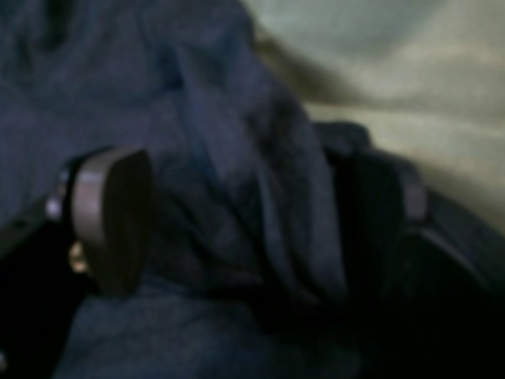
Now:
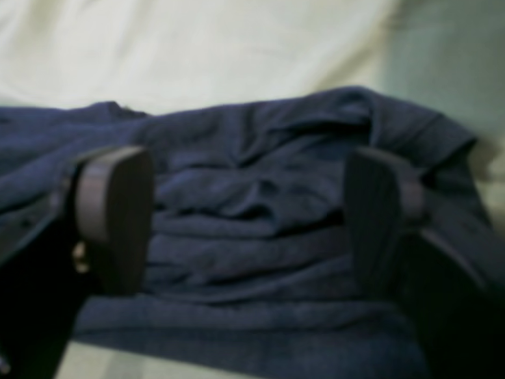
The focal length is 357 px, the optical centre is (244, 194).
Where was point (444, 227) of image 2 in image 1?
on the gripper
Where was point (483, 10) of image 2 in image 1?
out of view
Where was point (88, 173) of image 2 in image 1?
on the gripper
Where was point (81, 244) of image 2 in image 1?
on the gripper
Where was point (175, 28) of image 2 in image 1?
out of view
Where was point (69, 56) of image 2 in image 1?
out of view
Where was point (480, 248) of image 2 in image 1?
on the gripper
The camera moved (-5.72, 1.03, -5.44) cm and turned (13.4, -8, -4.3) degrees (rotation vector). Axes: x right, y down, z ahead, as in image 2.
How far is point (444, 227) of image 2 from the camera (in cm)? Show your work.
Same point in image 1: it moves with the camera, so can't triangulate
Depth by eye ~ 7.2 cm
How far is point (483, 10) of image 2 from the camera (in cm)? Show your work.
Same point in image 1: out of view, so can't triangulate
Depth by eye ~ 19.8 cm
